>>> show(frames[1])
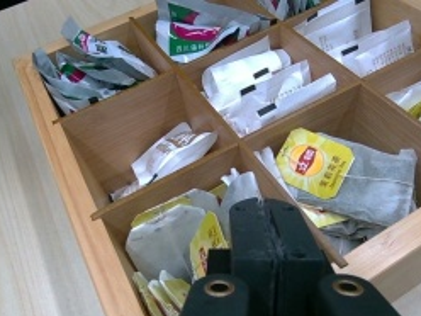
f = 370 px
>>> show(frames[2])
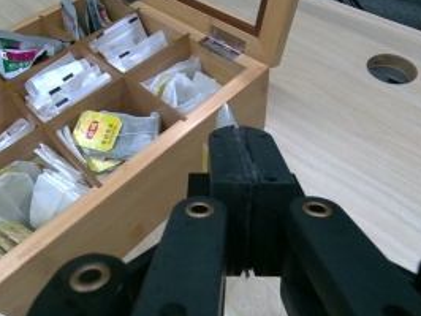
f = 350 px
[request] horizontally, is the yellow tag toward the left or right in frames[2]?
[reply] Left
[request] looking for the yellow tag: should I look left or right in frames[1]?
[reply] Right
